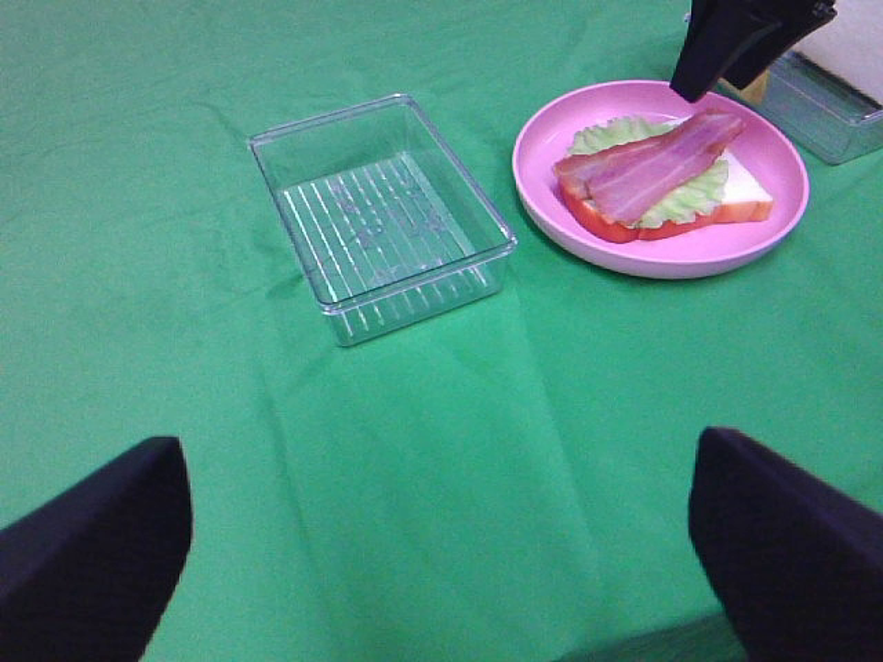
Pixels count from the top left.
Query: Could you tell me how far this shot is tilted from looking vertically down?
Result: 38°
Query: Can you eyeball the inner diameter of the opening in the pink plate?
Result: 20 centimeters
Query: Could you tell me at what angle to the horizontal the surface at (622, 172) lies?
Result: 1°
